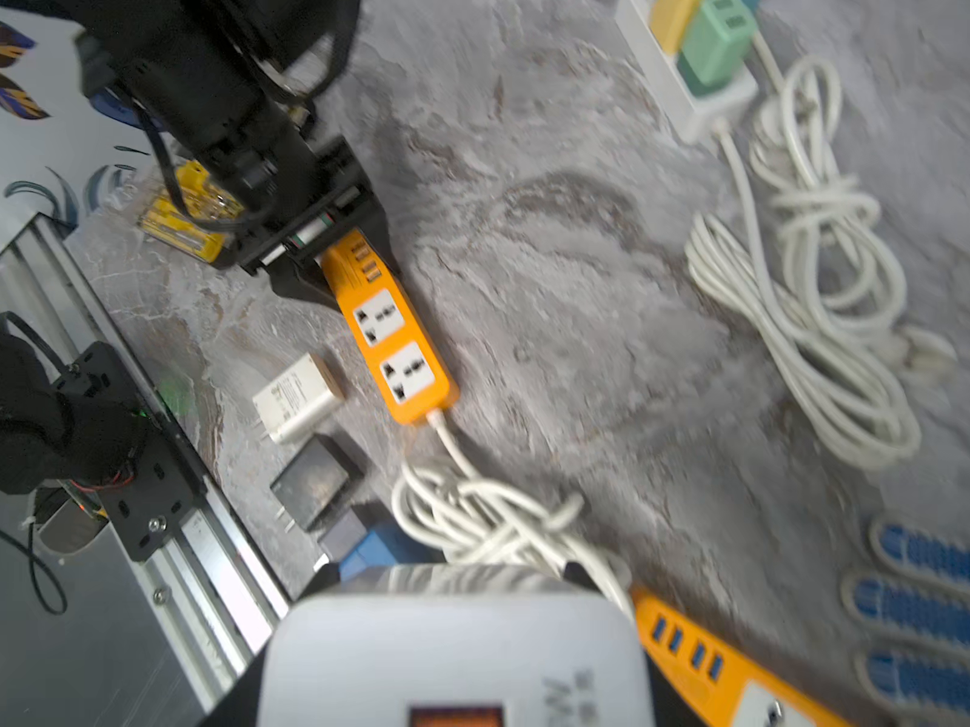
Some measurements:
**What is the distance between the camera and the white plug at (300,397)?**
approximately 32.2 centimeters

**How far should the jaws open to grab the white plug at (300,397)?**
approximately 6.3 centimeters

